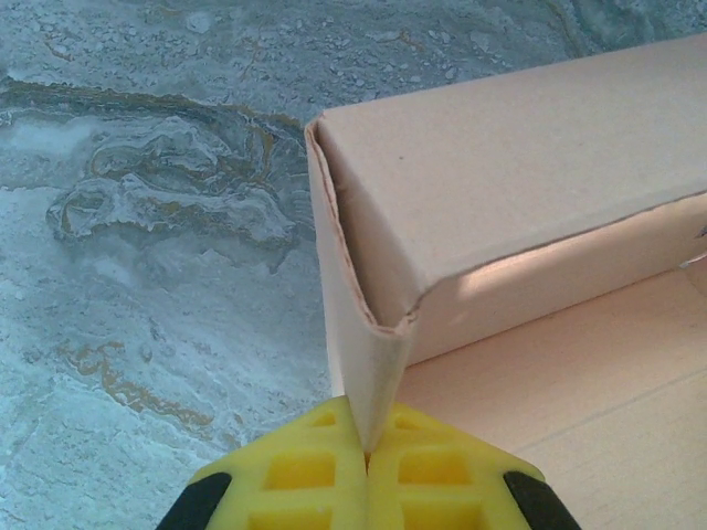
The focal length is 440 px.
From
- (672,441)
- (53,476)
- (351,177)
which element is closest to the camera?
(351,177)

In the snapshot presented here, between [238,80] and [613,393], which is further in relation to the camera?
[238,80]

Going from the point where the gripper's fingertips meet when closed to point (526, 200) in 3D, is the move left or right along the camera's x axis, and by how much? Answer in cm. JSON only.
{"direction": "right", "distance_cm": 2.1}

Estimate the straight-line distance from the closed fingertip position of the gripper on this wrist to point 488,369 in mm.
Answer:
69

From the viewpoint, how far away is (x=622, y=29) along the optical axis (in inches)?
7.65

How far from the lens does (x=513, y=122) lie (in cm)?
6.7

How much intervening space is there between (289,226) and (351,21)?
9.6 cm

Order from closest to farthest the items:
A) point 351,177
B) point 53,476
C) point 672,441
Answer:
point 351,177, point 672,441, point 53,476

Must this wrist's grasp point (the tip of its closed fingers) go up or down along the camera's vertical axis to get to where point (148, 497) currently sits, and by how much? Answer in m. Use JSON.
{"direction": "down", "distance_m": 0.060}

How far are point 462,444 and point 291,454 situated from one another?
28mm

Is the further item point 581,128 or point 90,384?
point 90,384

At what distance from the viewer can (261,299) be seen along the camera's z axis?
0.600ft

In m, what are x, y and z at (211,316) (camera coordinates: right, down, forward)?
(-0.062, 0.021, 0.182)

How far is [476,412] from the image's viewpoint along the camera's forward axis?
0.140m

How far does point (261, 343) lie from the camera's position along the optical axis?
0.182 m

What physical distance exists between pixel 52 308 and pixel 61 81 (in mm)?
99

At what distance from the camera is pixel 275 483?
0.068 m

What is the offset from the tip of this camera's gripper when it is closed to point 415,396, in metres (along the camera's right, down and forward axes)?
(0.017, 0.008, 0.049)

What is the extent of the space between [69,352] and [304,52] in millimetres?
164

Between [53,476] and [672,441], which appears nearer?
[672,441]

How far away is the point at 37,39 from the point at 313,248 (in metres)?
0.153

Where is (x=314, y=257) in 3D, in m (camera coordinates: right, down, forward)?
(-0.019, -0.003, 0.185)

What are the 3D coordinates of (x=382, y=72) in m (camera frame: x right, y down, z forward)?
(0.011, -0.085, 0.191)

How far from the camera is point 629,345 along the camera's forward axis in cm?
15.4

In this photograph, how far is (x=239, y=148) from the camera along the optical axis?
0.187 m

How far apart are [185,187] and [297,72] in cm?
7.0

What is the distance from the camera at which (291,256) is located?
7.26 inches
